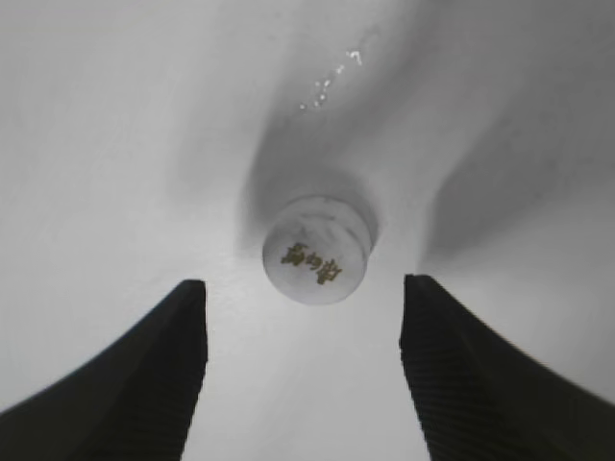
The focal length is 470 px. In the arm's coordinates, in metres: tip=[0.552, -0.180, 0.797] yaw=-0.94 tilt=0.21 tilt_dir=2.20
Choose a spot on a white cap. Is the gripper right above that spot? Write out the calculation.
White cap: pixel (317, 248)
Where the gripper would land: (311, 291)
Gap right in the picture ≈ 0.001 m
Gap up in the picture ≈ 0.013 m
Picture right, in the arm's axes = (cos(yaw), sin(yaw)) = (cos(-0.94), sin(-0.94)) = (0.590, -0.808)
Picture up, in the arm's axes = (-sin(yaw), cos(yaw)) = (0.808, 0.590)
Move = gap right × picture right + gap up × picture up = 0.001 × (0.590, -0.808) + 0.013 × (0.808, 0.590) = (0.011, 0.007) m
New position = tip + move = (0.552, -0.180) + (0.011, 0.007) = (0.563, -0.173) m
Distance to move = √(0.011² + 0.007²) = 0.013 m
Lined up (within 0.02 m)? 0.013 < 0.02, so yes
